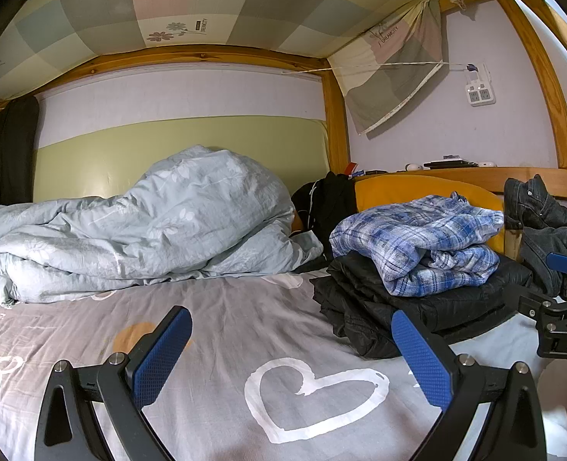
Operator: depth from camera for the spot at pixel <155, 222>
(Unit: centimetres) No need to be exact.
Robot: about 54 centimetres
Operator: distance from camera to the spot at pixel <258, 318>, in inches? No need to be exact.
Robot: about 14 inches
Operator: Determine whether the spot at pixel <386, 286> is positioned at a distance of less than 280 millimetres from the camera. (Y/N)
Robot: Y
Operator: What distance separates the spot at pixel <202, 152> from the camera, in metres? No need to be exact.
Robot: about 0.80 metres
